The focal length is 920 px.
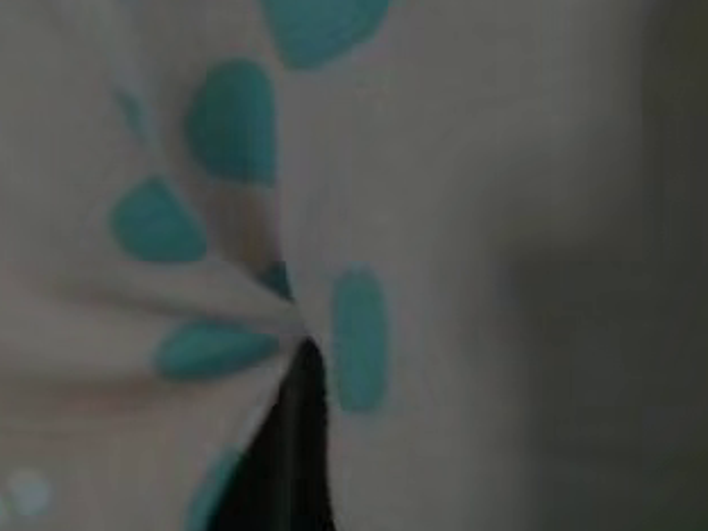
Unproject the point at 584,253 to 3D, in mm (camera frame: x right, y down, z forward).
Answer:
(16, -1, 67)

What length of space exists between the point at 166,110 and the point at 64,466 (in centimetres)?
6.3

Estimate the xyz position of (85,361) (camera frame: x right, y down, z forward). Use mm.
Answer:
(-35, 12, 120)

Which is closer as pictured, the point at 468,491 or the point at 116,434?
the point at 468,491

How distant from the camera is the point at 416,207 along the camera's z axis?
0.220 feet

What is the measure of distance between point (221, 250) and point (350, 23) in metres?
0.037

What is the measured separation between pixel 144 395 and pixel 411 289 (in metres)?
0.062

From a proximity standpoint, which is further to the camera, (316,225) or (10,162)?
(10,162)

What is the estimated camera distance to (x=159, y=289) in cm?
11.0

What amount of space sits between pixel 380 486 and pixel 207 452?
49 mm

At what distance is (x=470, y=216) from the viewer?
0.065 meters

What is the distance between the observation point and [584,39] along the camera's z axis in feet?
0.221

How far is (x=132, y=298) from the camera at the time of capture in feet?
0.373

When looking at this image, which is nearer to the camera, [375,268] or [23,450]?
[375,268]

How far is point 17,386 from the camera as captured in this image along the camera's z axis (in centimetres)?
12.6

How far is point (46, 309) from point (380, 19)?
0.233 feet

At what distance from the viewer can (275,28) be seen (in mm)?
76

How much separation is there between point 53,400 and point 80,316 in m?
0.015

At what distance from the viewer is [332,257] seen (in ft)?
0.245

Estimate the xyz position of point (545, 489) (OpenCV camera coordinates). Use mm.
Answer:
(14, 16, 68)

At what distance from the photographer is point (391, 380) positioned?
7.0 centimetres
